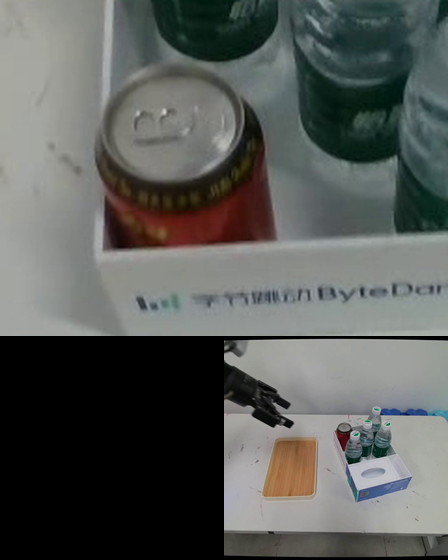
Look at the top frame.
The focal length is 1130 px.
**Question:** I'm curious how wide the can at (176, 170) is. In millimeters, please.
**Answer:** Looks like 62 millimeters.

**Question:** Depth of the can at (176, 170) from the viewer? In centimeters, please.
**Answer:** 41.4 centimeters or so.

